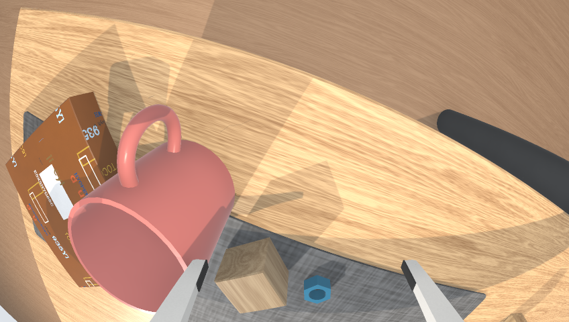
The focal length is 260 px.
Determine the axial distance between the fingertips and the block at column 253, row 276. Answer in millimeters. 51 millimeters
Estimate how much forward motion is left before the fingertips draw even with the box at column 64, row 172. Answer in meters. 0.070 meters
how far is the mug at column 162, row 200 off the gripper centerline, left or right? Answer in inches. Left by 2.9 inches
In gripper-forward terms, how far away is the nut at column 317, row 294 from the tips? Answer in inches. 3.5 inches
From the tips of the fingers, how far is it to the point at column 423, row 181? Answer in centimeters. 14.0 centimeters
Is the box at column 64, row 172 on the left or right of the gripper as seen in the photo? Left
